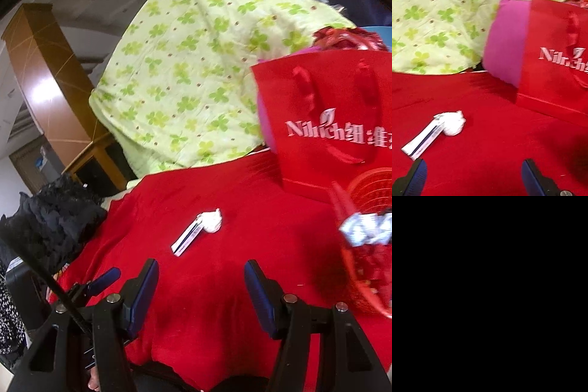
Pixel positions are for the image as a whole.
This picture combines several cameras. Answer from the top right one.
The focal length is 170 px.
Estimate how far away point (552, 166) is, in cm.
32.7
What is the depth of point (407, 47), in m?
0.81
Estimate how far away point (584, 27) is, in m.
0.31
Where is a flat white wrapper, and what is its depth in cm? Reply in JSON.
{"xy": [422, 139], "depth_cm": 36.3}
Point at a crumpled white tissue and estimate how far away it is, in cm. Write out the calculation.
Pixel: (453, 122)
Edges: (446, 112), (458, 134)
Size in the image = sqrt((458 - 446)^2 + (134 - 112)^2) = 25 px
Actual size: about 5.9 cm
Distance = focal length * actual size / size in the image = 170 * 5.9 / 25 = 40.1 cm
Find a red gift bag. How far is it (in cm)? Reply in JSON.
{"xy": [578, 60], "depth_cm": 36.6}
